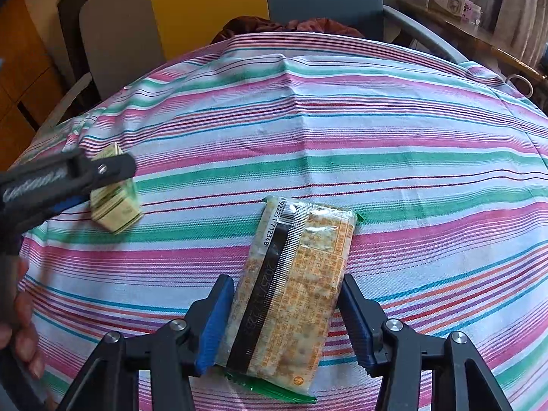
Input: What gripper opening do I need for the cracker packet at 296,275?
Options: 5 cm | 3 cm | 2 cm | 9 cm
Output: 5 cm
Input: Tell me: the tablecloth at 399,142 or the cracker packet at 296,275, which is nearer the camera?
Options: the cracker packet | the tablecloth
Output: the cracker packet
